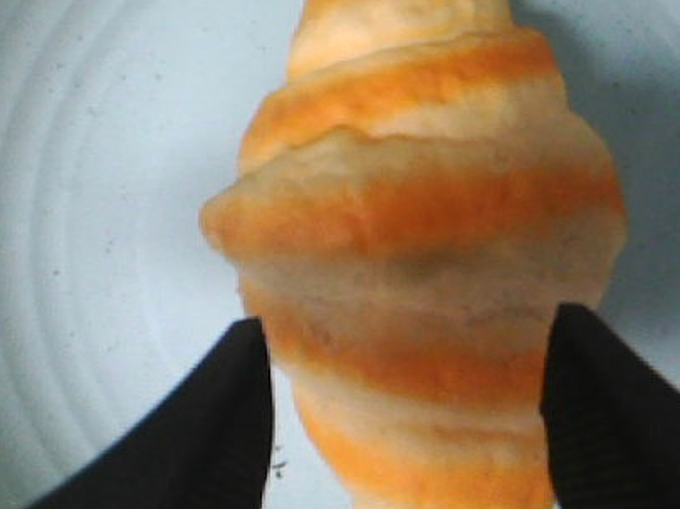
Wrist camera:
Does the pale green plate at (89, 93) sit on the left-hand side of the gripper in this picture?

Yes.

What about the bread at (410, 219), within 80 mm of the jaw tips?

Yes.

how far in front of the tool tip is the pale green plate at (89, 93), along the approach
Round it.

8 cm or so.

